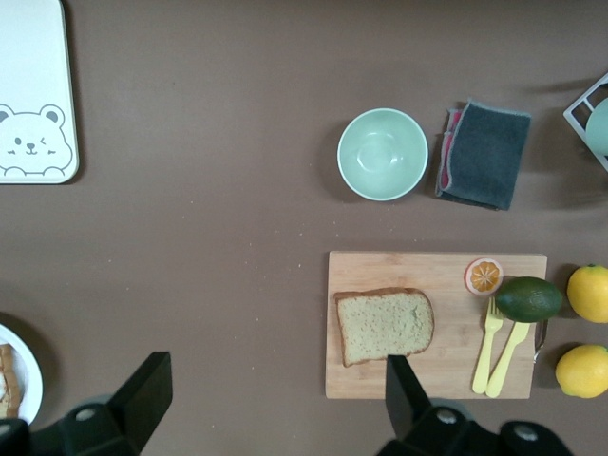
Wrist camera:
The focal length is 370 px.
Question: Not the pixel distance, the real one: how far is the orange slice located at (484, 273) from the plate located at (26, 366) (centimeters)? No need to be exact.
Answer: 72 centimeters

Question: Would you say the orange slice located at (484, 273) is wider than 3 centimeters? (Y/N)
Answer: Y

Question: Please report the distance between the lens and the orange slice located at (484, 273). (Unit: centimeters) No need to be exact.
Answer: 55 centimeters

